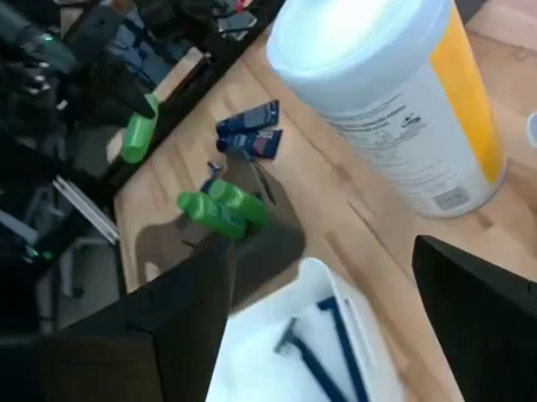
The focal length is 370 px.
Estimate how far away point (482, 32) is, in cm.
39.8
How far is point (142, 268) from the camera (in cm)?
46.3
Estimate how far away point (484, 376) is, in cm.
7.6
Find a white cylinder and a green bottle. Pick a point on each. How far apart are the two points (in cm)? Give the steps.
White cylinder: at (369, 50), depth ≈ 18.2 cm
Green bottle: at (208, 213), depth ≈ 42.9 cm
Offset across the image ≈ 16.5 cm
Depth offset = 42.9 - 18.2 = 24.7 cm
Distance = √(offset across the image² + depth offset²) = √(16.5² + 24.7²) = 29.7 cm
